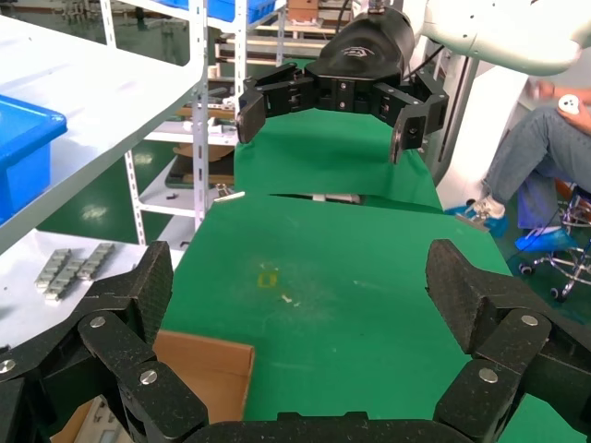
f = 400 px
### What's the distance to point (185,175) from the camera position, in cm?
Approx. 204 cm

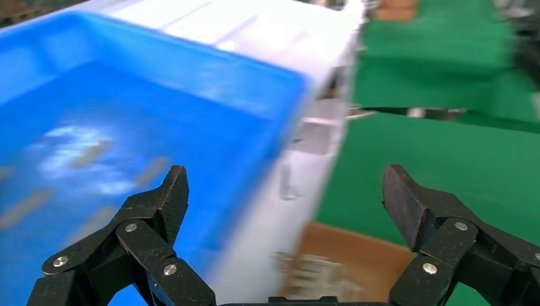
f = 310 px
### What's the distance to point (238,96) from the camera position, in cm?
Approx. 38 cm

